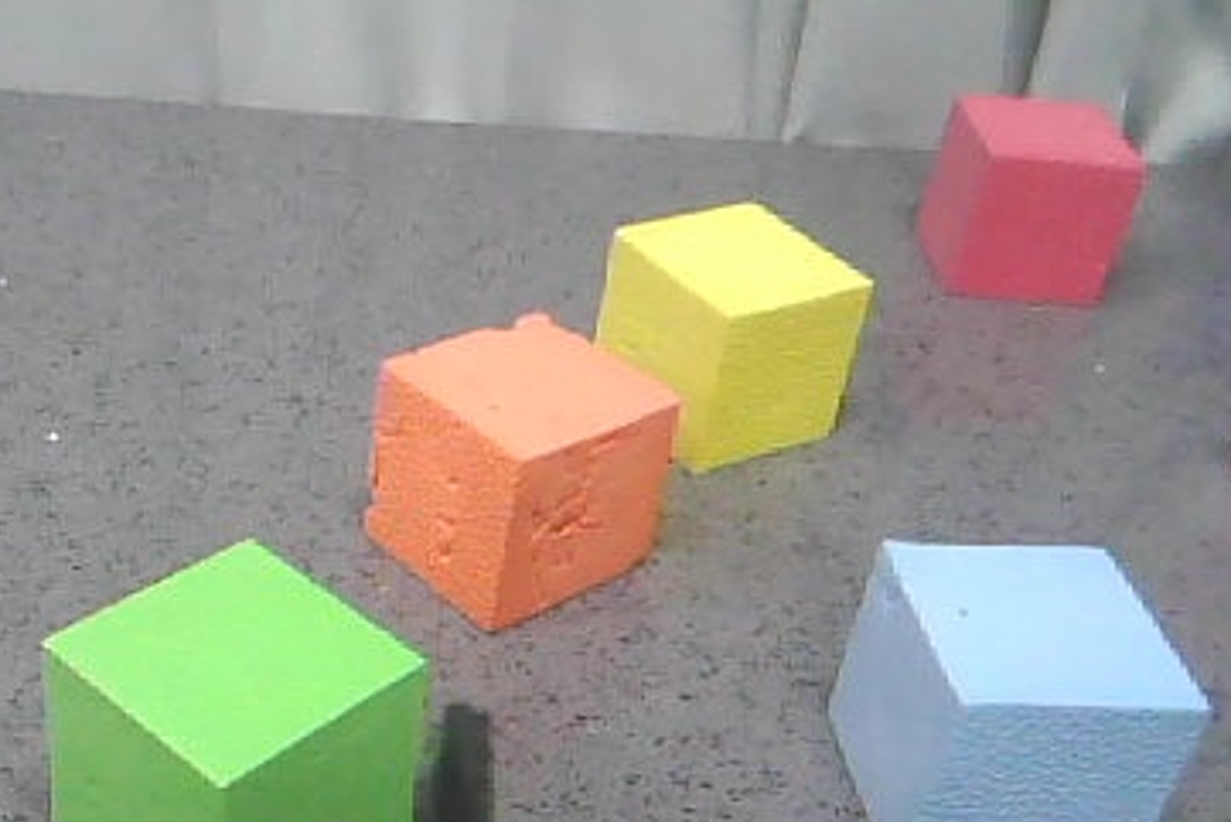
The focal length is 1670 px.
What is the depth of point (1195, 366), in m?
0.633
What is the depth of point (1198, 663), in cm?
48.9
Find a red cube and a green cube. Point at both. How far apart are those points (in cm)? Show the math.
Red cube: pixel (1031, 192), depth ≈ 63.5 cm
Green cube: pixel (230, 714), depth ≈ 34.7 cm
Offset in the image plane ≈ 32.1 cm
Depth offset = 63.5 - 34.7 = 28.8 cm
Straight-line distance = √(offset in the image plane² + depth offset²) = √(32.1² + 28.8²) = 43.1 cm
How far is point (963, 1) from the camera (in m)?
0.736
